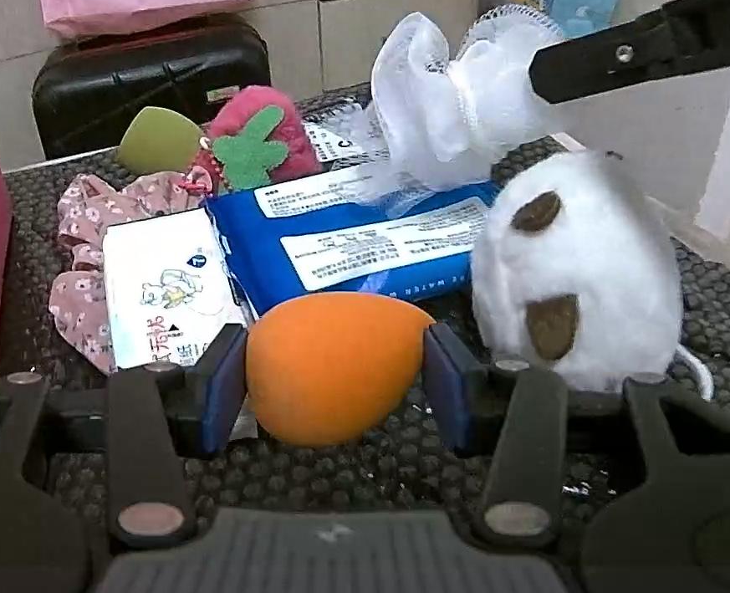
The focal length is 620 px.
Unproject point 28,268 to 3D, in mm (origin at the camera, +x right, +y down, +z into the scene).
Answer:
(-160, -9, 268)

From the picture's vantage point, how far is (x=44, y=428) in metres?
0.085

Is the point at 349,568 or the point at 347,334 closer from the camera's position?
the point at 349,568

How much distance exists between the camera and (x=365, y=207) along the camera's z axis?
0.260 metres

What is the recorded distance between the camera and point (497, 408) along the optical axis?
0.107 m

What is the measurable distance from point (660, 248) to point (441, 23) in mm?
1108

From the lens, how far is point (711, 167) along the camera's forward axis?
0.712 metres

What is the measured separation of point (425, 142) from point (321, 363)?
117mm

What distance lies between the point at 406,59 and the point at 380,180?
0.221 ft

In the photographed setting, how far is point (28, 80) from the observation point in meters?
0.904

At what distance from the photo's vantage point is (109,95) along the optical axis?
0.778 meters

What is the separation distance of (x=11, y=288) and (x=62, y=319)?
5.9cm

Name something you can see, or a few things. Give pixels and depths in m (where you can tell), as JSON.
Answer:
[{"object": "white tissue pack", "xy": [168, 296], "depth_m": 0.212}, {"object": "mesh puff", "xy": [448, 108]}, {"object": "orange egg-shaped sponge", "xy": [335, 367], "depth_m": 0.136}, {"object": "green sponge", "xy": [160, 141], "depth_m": 0.293}, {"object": "pink strawberry plush", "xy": [256, 141], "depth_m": 0.268}, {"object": "pink floral scrunchie", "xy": [89, 263], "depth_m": 0.232}]

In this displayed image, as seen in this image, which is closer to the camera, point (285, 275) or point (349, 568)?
point (349, 568)

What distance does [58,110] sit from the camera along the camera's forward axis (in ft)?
2.518

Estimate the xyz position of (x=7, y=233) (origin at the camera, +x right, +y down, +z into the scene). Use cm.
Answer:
(-18.2, -2.7, 28.1)

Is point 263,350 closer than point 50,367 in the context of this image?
Yes

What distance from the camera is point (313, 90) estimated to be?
3.759 ft
